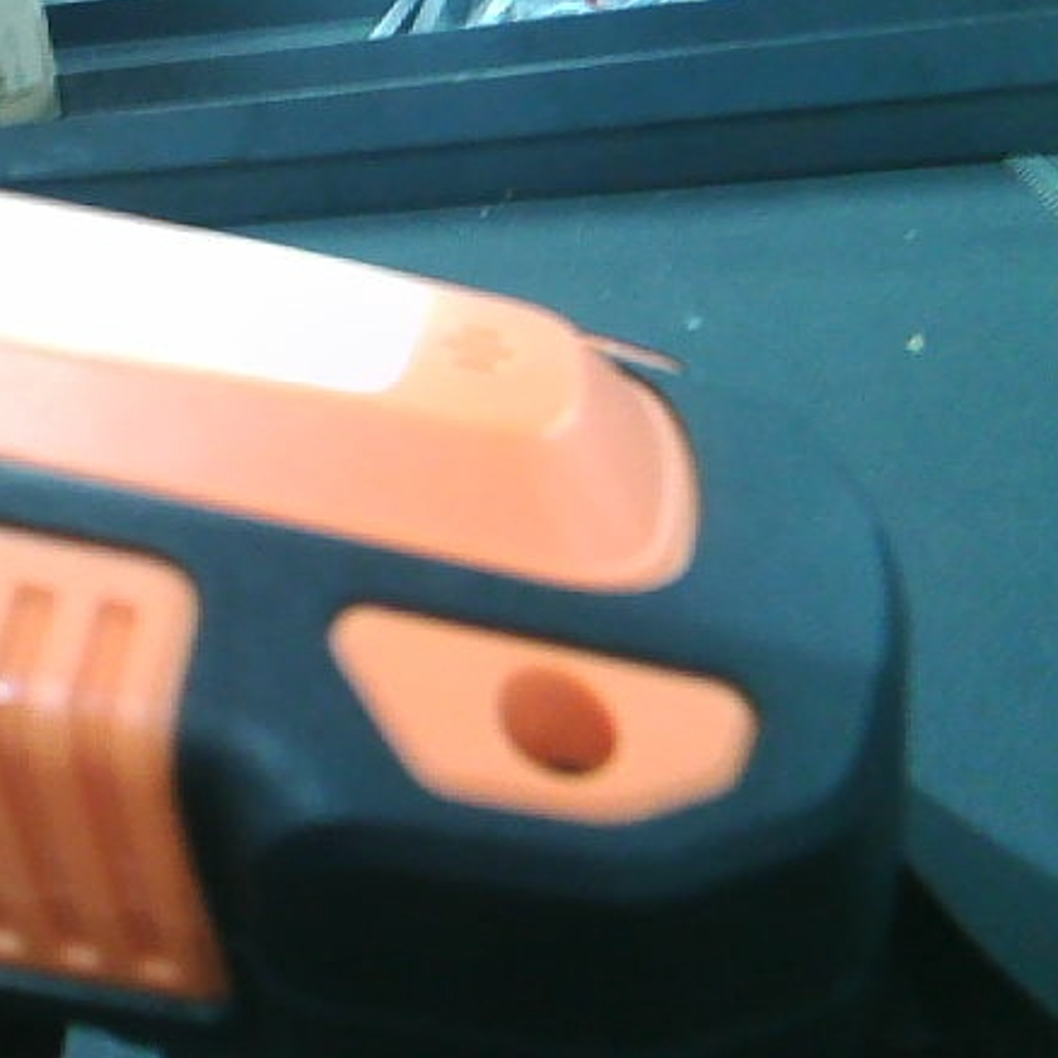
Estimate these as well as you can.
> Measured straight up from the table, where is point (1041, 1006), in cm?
It's 19.9 centimeters up.
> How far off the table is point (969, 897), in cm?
It's 19.7 centimeters up.
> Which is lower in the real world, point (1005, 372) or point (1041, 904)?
Point (1005, 372) is lower.
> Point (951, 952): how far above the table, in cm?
It's 19.5 centimeters up.
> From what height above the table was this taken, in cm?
The camera is at 26.7 centimeters.
